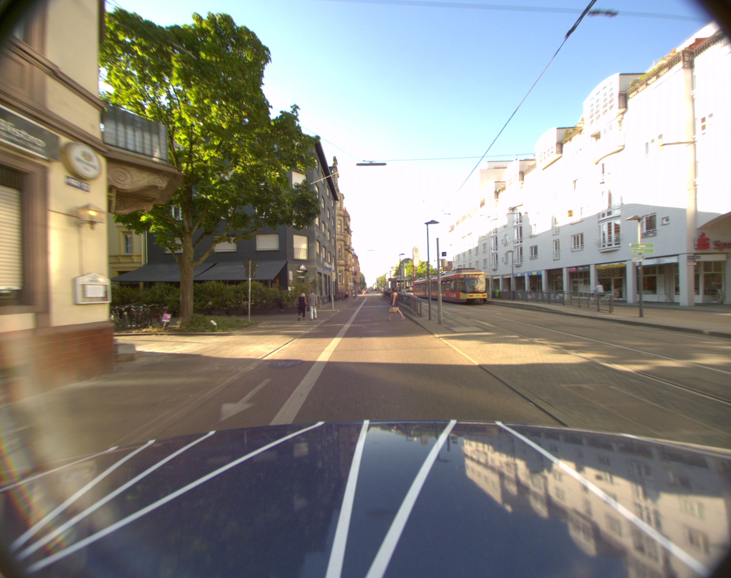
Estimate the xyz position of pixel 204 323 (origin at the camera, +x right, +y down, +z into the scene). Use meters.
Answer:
(-6.67, 1.28, 10.54)

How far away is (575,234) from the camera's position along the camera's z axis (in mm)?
25423

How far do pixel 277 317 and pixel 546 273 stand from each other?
98.7 ft

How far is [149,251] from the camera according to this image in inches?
853

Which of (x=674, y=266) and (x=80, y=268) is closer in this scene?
(x=80, y=268)

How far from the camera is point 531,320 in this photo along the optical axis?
1257 cm

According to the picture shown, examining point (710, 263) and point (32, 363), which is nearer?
point (32, 363)

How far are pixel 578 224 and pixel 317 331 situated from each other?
91.6 feet

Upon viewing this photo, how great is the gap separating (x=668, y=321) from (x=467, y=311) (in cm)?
934

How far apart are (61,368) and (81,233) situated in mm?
2263

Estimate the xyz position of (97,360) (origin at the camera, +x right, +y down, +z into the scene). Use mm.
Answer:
(-4857, 1240, 4633)

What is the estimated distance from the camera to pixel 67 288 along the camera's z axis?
14.0ft

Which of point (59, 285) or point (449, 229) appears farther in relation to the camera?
point (449, 229)

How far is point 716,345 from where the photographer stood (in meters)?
7.12

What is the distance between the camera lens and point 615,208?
20.9 meters

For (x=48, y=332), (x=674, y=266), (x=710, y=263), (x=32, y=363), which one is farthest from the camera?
(x=674, y=266)

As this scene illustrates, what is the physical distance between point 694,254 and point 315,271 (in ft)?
88.2

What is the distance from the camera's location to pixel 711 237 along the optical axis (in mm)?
16631

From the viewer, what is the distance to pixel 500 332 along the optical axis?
9.68 metres

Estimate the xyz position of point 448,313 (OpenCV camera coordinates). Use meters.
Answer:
(4.81, 1.31, 15.18)

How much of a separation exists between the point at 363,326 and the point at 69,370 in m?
9.12

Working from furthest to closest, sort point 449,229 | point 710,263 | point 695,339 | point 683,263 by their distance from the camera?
point 449,229 → point 710,263 → point 683,263 → point 695,339

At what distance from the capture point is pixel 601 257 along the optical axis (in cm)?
2273
